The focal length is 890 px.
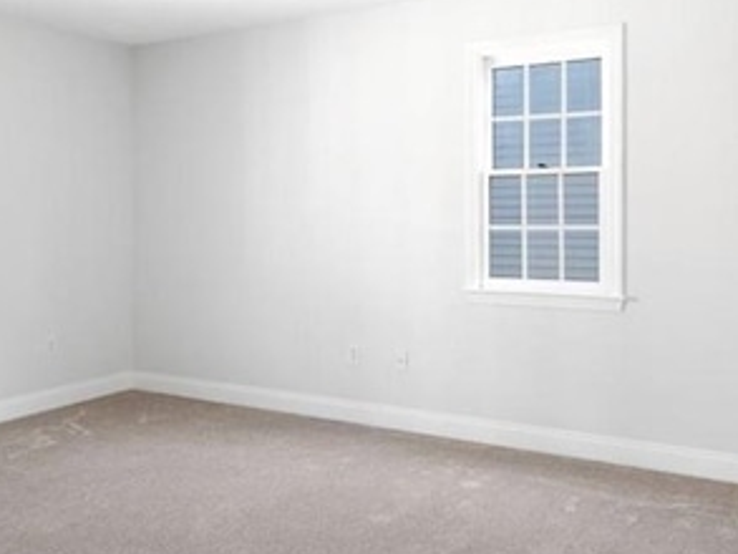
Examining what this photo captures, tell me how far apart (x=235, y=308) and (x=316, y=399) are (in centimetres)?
87

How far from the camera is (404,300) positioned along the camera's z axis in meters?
5.54

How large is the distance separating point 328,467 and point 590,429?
1434mm

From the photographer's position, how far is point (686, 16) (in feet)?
15.4

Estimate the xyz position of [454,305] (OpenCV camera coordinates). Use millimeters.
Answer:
(486, 169, 5371)

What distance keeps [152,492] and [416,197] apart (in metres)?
2.39

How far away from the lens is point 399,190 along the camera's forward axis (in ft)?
18.2

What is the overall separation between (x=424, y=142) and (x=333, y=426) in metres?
1.84

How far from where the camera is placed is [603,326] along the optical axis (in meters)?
4.96

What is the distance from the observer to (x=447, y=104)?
5.35 meters

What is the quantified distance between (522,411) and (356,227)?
151 cm

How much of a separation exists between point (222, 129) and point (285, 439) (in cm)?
226

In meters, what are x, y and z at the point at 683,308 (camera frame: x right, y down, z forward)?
(1.57, 0.16, 4.77)

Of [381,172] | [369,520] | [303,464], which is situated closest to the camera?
[369,520]

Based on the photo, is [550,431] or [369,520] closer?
[369,520]

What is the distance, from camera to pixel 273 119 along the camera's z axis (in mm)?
5972

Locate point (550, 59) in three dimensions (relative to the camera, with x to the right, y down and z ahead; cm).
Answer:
(100, -123, 516)

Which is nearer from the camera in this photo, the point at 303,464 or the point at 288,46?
the point at 303,464

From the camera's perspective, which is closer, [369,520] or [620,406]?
[369,520]

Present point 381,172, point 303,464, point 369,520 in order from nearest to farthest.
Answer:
point 369,520
point 303,464
point 381,172

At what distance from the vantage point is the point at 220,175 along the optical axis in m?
6.20

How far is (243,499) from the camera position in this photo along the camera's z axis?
411 centimetres

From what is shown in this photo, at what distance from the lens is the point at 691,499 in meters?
4.33
